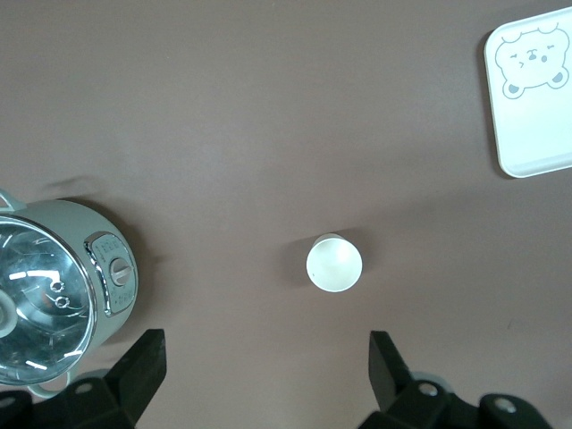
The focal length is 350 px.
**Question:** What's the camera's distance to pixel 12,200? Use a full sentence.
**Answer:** The distance from the camera to pixel 12,200 comes out to 45.7 centimeters.

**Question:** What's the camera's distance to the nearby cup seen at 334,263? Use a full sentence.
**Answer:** The distance from the camera to the nearby cup seen at 334,263 comes out to 48.8 centimeters.

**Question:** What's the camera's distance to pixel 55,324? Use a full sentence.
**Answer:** The distance from the camera to pixel 55,324 comes out to 52.5 centimeters.

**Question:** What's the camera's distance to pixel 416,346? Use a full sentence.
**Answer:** The distance from the camera to pixel 416,346 comes out to 58.3 centimeters.

